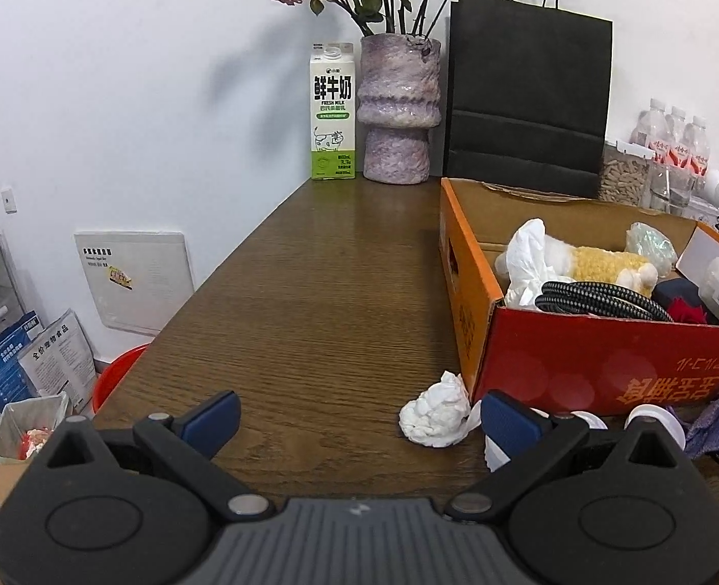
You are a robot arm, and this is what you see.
the milk carton at pixel column 332, row 110 range from camera	22.0 inches
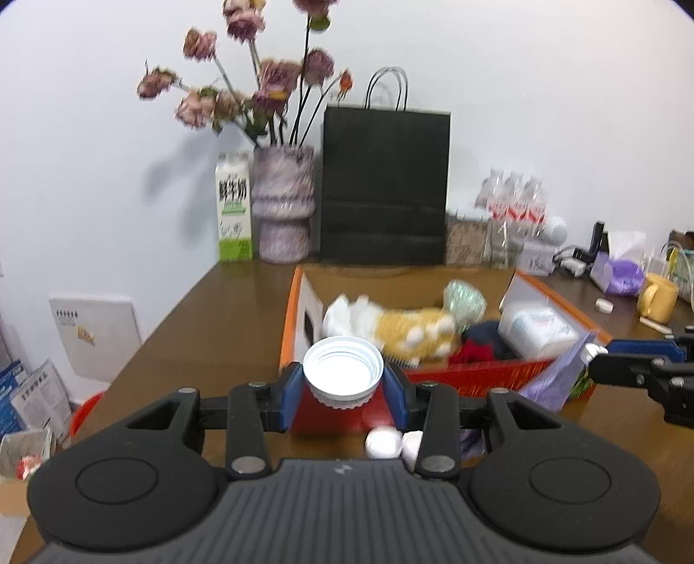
the red cardboard box at pixel column 477, row 382 range from camera	9.2 inches
